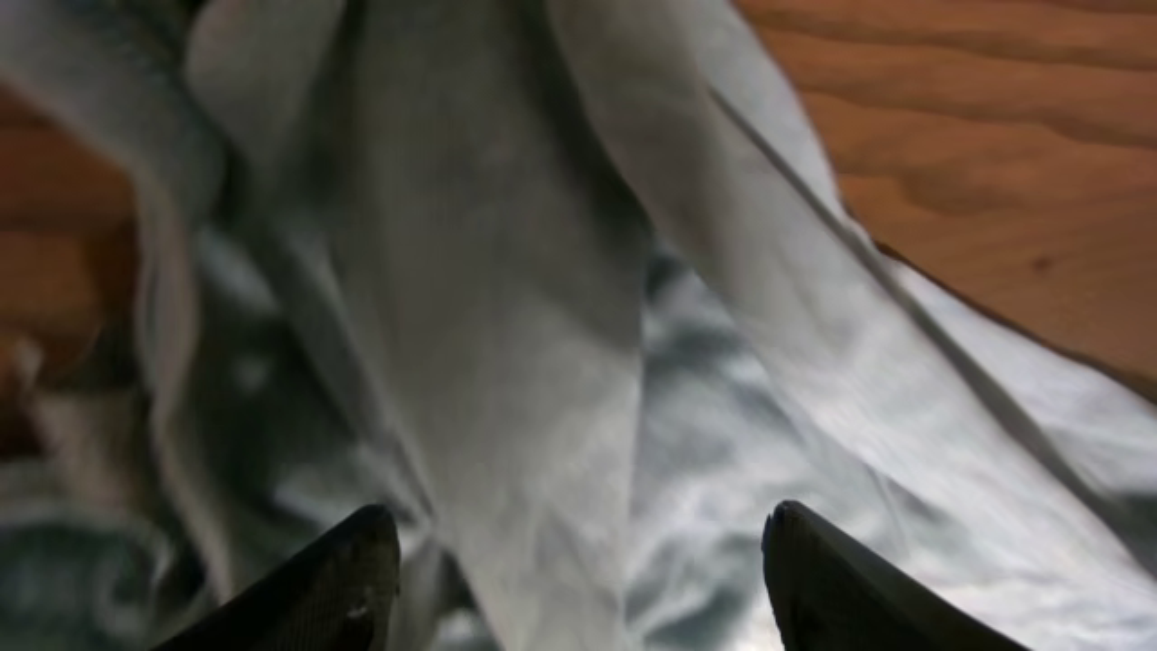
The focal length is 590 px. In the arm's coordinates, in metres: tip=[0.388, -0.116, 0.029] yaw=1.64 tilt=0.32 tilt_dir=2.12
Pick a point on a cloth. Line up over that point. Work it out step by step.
Cloth: pixel (532, 317)
Where the gripper would land: (539, 447)
Offset right in the image ≈ 0.000 m
Offset up in the image ≈ 0.028 m
Image right, in the arm's axes = (cos(yaw), sin(yaw)) = (cos(1.64), sin(1.64)) = (-0.069, 0.998)
Image up, in the arm's axes = (-sin(yaw), cos(yaw)) = (-0.998, -0.069)
Move = offset right × image right + offset up × image up = 0.000 × (-0.069, 0.998) + 0.028 × (-0.998, -0.069) = (-0.028, -0.002) m
New position = tip + move = (0.388, -0.116) + (-0.028, -0.002) = (0.360, -0.118) m
Distance to move = √((-0.028)² + (-0.002)²) = 0.028 m
Lined up already (within 0.02 m)? 0.028 ≥ 0.02, so no
